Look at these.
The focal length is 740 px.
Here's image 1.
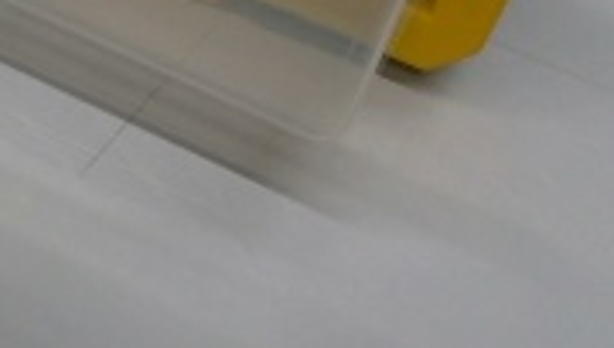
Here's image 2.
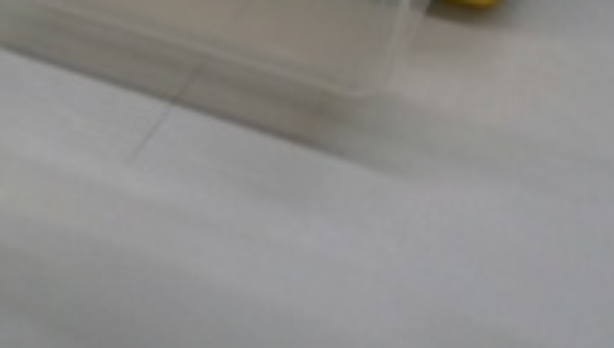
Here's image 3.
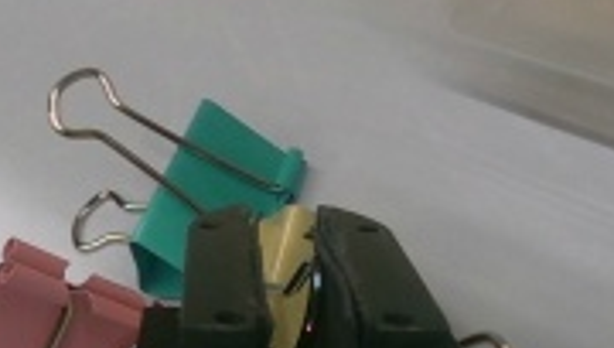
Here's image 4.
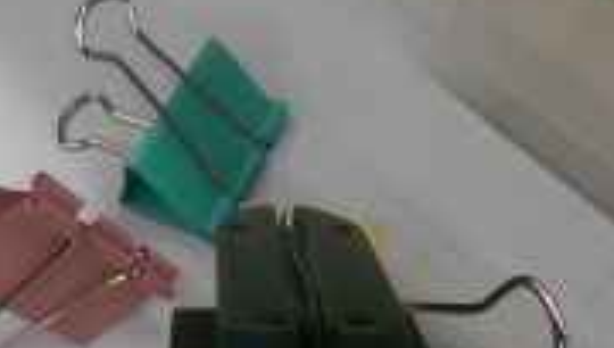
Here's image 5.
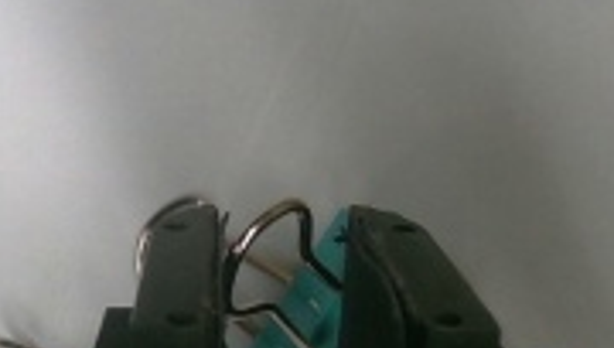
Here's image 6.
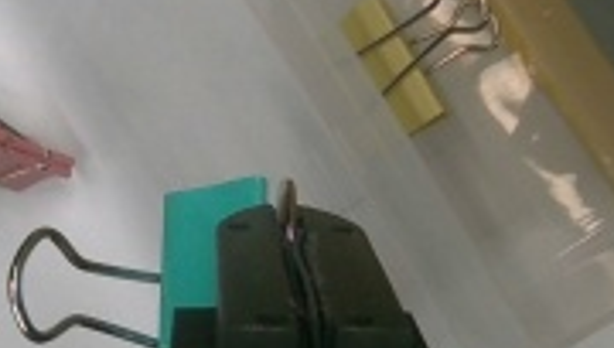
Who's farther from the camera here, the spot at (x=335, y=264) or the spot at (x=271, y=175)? The spot at (x=271, y=175)
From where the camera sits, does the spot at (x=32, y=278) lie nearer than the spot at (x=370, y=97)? No
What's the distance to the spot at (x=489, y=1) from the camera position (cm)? 26.9 cm
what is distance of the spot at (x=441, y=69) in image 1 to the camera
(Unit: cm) 24.1 cm
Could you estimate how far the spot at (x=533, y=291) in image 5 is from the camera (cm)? 14.3 cm
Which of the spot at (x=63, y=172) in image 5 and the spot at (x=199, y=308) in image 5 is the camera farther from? The spot at (x=63, y=172) in image 5
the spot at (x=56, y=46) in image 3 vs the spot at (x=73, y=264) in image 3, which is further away The spot at (x=56, y=46) in image 3
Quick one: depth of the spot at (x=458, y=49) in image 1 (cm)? 21.3 cm
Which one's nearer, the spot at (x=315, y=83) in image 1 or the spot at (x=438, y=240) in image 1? The spot at (x=315, y=83) in image 1
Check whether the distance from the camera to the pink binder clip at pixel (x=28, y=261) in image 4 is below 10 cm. No
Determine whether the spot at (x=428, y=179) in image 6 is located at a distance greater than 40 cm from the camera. No
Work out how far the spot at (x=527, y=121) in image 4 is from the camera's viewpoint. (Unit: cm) 19.8 cm
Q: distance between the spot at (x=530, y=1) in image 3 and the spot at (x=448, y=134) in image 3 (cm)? 5.0 cm
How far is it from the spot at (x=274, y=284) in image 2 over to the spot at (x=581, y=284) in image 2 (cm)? 6.2 cm
